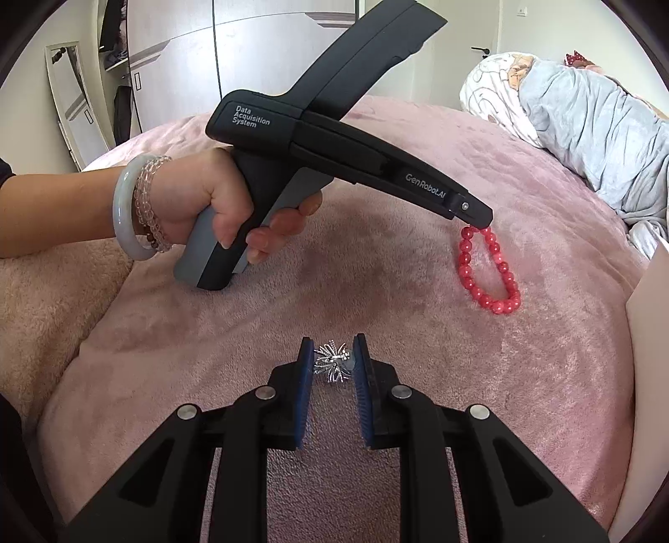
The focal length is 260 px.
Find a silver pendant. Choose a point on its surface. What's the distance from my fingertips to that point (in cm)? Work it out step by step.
Where the fingertips would meet: at (336, 348), depth ≈ 12.9 cm
Silver pendant: at (333, 361), depth ≈ 12.2 cm
Ahead = object depth − fingertip depth = 12.2 − 12.9 = -0.7 cm
Right of the fingertips ≈ -0.1 cm
Down from the fingertips ≈ 0.4 cm
Straight-line distance = √(ahead² + right² + down²) = √((-0.7)² + (-0.1)² + 0.4²) = 0.8 cm
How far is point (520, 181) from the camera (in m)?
0.362
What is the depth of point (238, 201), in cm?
12.5
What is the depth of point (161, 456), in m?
0.044
